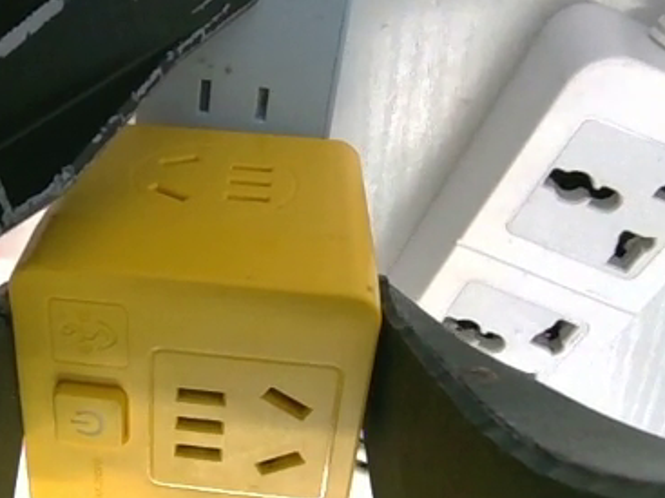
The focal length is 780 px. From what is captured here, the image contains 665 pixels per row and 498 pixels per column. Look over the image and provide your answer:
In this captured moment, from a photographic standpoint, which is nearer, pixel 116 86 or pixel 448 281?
pixel 116 86

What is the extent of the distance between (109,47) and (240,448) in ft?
0.228

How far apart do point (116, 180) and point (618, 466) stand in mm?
99

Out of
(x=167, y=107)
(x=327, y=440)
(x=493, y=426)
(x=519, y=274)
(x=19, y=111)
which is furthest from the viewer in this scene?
(x=519, y=274)

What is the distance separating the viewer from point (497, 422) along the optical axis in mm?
87

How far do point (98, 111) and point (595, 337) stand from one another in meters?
0.143

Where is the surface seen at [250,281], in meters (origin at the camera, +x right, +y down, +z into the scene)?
(-0.013, 0.005, 0.120)

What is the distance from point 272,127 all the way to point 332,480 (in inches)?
3.18

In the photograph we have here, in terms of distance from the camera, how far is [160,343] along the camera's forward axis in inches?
4.77

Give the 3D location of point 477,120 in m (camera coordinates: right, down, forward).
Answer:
(0.036, -0.034, 0.210)

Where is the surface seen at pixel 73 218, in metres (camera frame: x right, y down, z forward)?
(-0.044, -0.005, 0.128)

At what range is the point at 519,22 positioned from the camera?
0.194 metres

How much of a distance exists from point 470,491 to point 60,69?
3.20 inches

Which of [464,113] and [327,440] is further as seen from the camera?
[464,113]

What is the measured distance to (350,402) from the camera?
0.418 feet

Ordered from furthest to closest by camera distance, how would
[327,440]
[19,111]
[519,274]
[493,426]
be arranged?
[519,274] > [327,440] > [19,111] > [493,426]

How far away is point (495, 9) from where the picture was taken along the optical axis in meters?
0.193

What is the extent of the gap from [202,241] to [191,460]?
3.7 centimetres

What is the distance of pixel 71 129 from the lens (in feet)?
0.378

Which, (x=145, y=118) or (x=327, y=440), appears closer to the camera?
(x=327, y=440)

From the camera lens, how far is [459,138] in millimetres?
213

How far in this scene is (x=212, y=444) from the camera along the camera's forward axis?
0.429 feet

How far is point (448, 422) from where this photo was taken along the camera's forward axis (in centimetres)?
9.7
